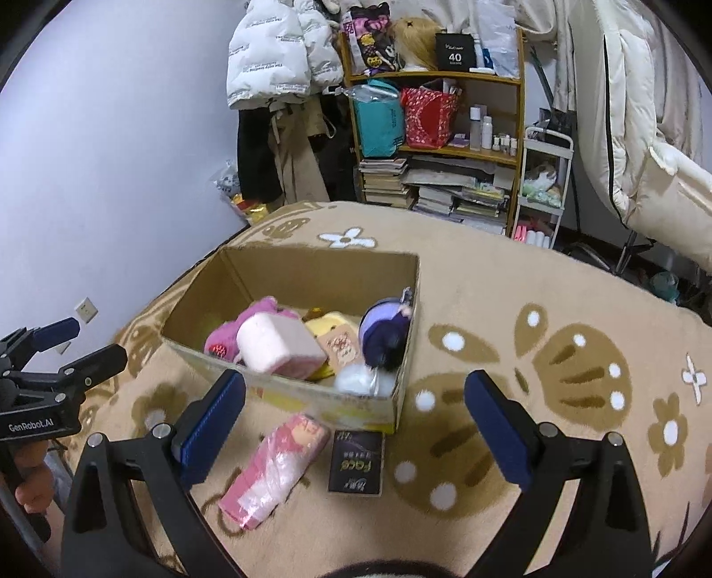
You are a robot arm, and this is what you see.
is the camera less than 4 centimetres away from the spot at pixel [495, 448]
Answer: No
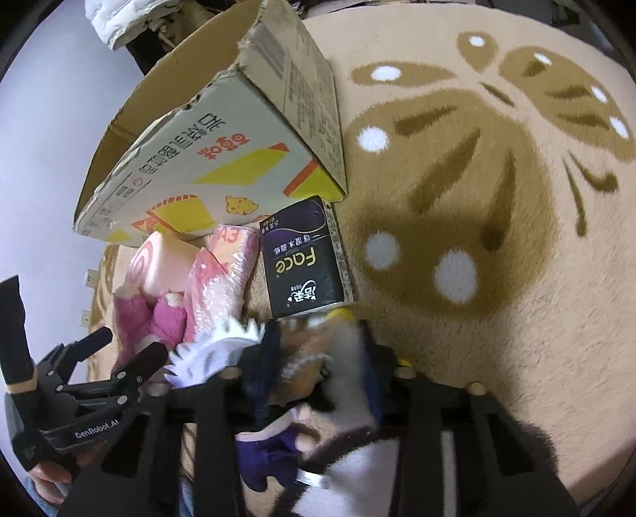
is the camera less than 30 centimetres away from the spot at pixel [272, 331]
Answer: Yes
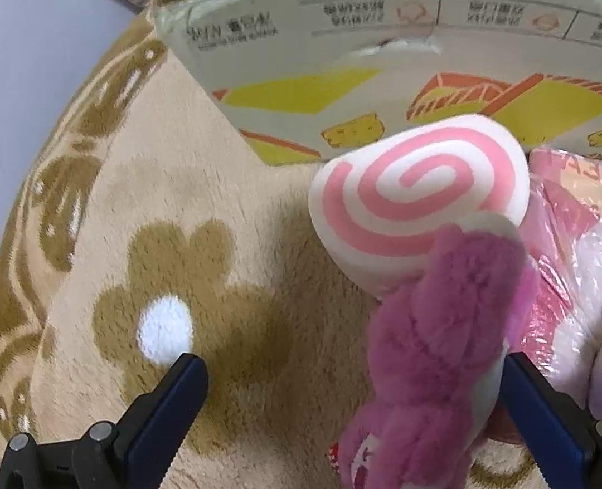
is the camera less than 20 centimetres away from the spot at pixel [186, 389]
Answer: Yes
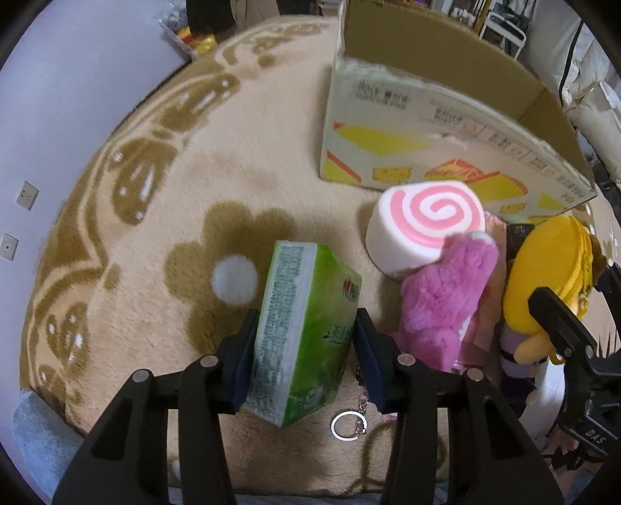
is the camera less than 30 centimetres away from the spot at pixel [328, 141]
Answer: Yes
